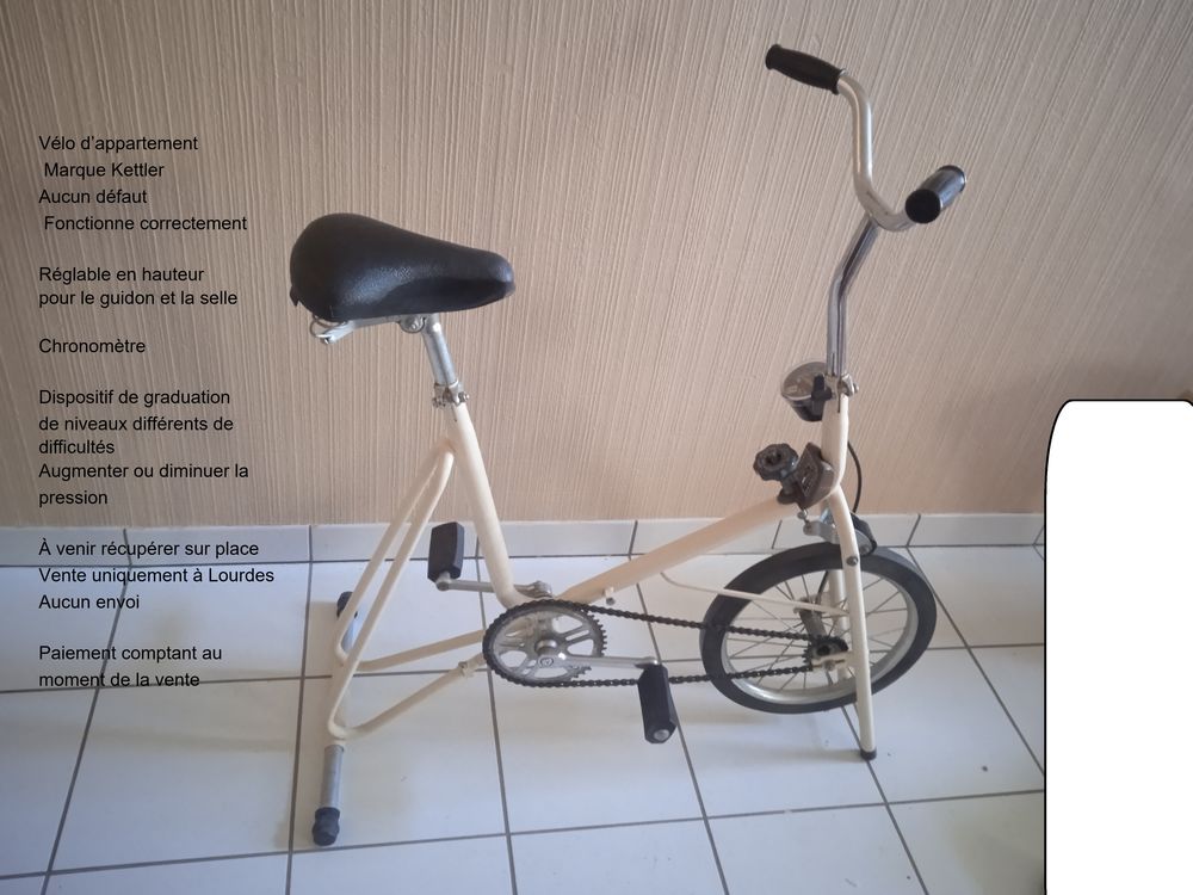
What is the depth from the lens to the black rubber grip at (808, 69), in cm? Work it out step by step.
Edges: (766, 54), (839, 81)
Physical span across the line of sight ≈ 9.2 cm
Span in pixels = √((839 - 766)² + (81 - 54)²) = 78 px
Focal length ≈ 970 px
Distance from the camera = focal length × physical span / span in pixels = 970 × 9.2 / 78 = 114.4 cm
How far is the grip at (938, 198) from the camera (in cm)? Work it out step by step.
Edges: (961, 169), (909, 221)
Physical span across the line of sight ≈ 6.6 cm
Span in pixels = √((961 - 909)² + (221 - 169)²) = 74 px
Distance from the camera = focal length × physical span / span in pixels = 970 × 6.6 / 74 = 86.5 cm
